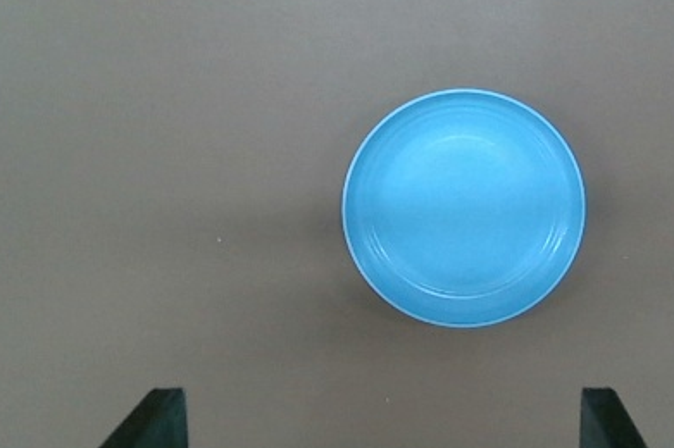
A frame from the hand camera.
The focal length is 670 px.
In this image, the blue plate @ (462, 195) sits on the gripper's right.
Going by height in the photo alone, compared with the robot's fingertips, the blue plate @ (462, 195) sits higher.
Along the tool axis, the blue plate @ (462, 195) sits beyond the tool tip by 39.9 cm.
